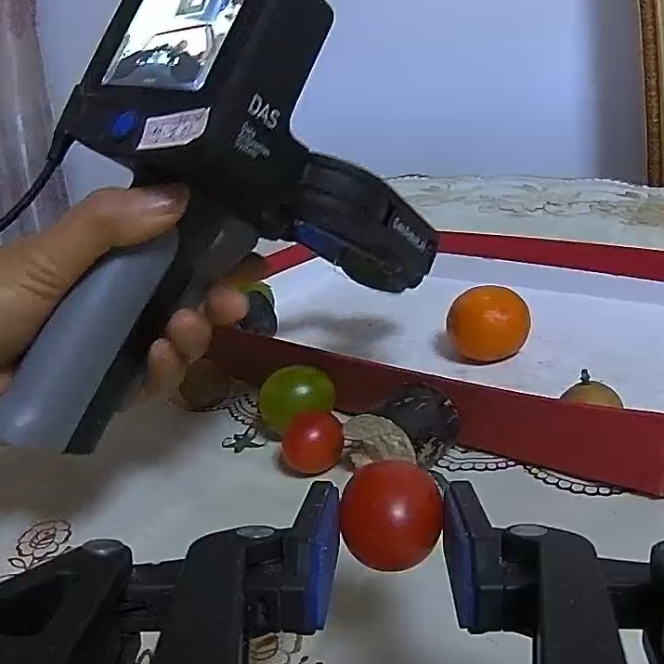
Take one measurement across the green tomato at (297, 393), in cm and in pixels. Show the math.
True size ≈ 3.7 cm
Endpoints: (257, 414), (329, 378)
Apparent size = sqrt((329 - 257)^2 + (414 - 378)^2) = 80 px
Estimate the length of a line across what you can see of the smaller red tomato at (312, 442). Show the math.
True size ≈ 2.6 cm
Endpoints: (281, 442), (344, 444)
Apparent size = sqrt((344 - 281)^2 + (444 - 442)^2) = 63 px
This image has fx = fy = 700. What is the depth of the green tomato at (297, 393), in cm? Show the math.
Distance from the camera = focal length * true size / apparent size = 700 * 3.7 / 80 = 32.4 cm
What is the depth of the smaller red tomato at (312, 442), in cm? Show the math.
Distance from the camera = focal length * true size / apparent size = 700 * 2.6 / 63 = 28.9 cm
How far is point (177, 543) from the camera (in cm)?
25.1
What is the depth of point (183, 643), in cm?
6.6
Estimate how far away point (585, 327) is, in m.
0.390
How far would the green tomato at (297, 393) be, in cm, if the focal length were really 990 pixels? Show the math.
Distance from the camera = focal length * true size / apparent size = 990 * 3.7 / 80 = 45.8 cm
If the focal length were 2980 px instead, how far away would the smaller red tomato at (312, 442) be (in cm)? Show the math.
Distance from the camera = focal length * true size / apparent size = 2980 * 2.6 / 63 = 123.0 cm
